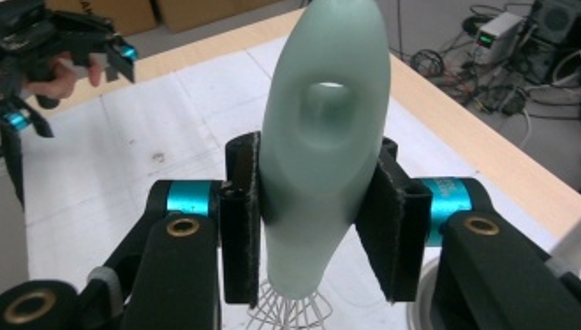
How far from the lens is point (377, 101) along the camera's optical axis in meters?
0.075

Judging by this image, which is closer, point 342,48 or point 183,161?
point 342,48

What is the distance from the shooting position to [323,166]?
8.2 cm

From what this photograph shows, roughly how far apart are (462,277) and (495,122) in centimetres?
161.1

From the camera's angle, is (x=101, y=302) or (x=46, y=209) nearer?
(x=101, y=302)

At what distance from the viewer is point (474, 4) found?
6.862 feet

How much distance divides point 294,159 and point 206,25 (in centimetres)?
208.7

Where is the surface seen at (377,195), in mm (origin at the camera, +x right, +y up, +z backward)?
(20, -7, -90)

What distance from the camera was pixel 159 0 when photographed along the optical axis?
1.809 m

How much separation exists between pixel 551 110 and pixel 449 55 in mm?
482

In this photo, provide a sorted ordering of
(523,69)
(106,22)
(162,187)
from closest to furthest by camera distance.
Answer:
(162,187) → (106,22) → (523,69)

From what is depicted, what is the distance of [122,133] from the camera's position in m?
0.529

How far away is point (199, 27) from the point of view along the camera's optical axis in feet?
6.440

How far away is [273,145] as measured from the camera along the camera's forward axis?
0.083 metres

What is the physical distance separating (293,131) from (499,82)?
5.909ft

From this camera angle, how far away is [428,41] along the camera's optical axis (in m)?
1.878

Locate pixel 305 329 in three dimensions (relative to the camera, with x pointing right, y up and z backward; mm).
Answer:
(13, -149, -355)

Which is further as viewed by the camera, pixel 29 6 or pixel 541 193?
pixel 541 193

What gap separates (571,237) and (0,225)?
1.487 metres

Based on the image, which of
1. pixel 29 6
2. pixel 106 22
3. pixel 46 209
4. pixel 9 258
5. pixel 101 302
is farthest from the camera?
pixel 9 258

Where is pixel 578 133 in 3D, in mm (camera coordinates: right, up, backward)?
(1035, 116, -1432)

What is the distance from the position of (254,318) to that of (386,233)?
0.301 meters

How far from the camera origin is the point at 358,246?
41.2 cm
